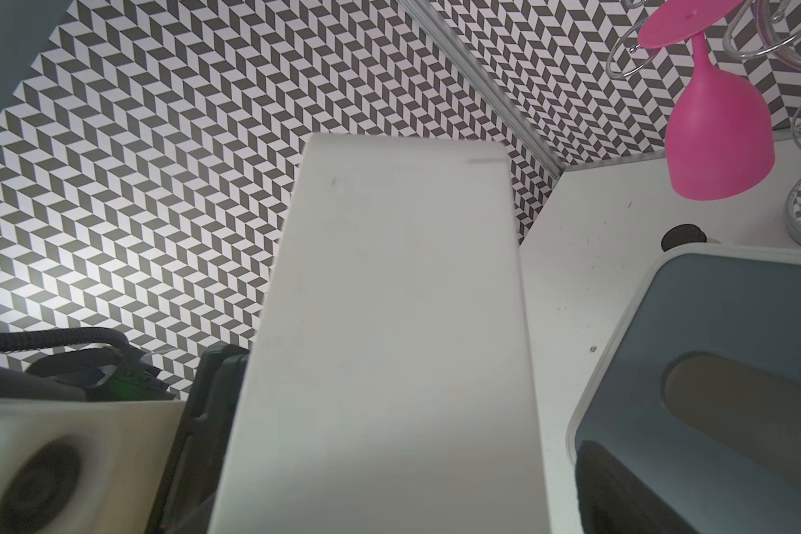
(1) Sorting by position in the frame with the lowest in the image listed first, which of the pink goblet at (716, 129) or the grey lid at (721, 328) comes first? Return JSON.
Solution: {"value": "the grey lid"}
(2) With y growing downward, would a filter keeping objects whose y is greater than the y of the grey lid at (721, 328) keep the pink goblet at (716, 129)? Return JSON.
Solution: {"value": "no"}
